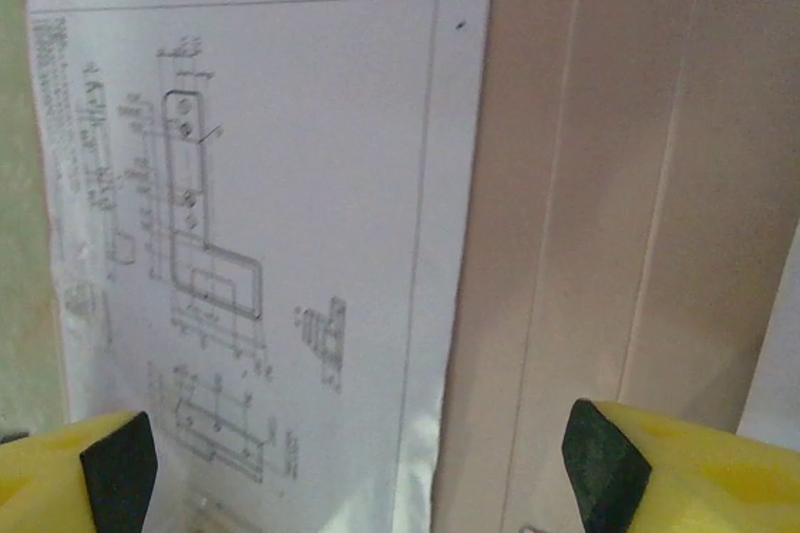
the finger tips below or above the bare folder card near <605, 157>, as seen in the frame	below
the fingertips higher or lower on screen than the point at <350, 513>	higher
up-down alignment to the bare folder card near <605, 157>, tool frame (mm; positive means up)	37
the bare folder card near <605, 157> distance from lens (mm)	109
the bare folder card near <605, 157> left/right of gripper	right
